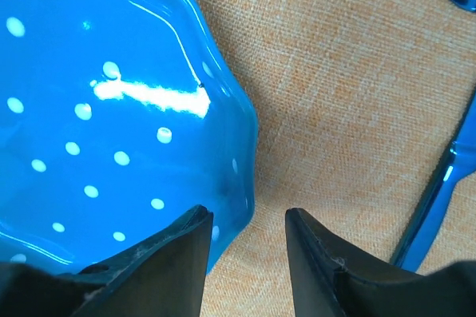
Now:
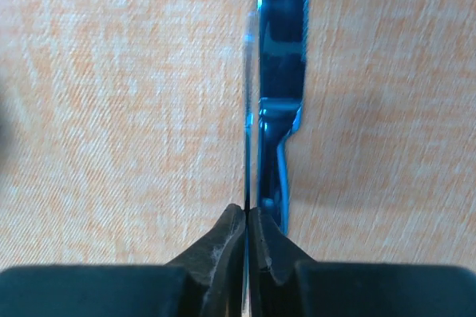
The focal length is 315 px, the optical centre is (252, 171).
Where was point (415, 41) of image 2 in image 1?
out of view
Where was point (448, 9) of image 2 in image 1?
out of view
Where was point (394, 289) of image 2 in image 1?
on the gripper
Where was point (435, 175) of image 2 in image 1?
out of view
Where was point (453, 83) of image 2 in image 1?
out of view
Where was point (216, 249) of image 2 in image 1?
on the gripper
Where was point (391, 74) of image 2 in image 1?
out of view
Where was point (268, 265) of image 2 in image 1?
on the gripper
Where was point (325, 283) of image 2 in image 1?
on the gripper
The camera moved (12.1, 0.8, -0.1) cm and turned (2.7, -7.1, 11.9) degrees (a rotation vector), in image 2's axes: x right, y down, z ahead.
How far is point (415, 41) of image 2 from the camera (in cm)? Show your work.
In image 1: out of view, so can't triangulate
Depth ≈ 12.5 cm
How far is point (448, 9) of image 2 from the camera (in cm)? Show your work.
In image 1: out of view, so can't triangulate
Depth ≈ 12.0 cm
